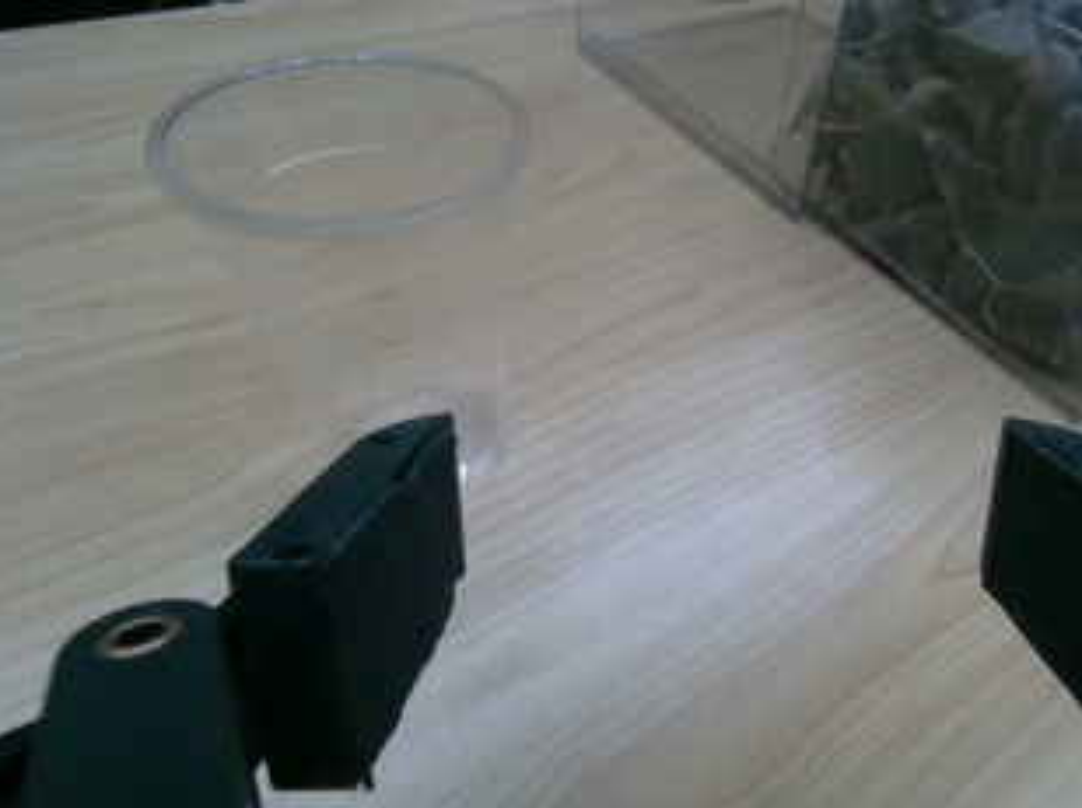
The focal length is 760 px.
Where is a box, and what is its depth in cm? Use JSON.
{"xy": [1045, 148], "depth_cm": 22.1}
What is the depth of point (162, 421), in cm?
21.4
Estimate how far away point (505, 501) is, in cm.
20.6
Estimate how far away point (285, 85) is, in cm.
16.6
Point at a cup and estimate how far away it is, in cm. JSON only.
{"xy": [337, 159], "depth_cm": 18.1}
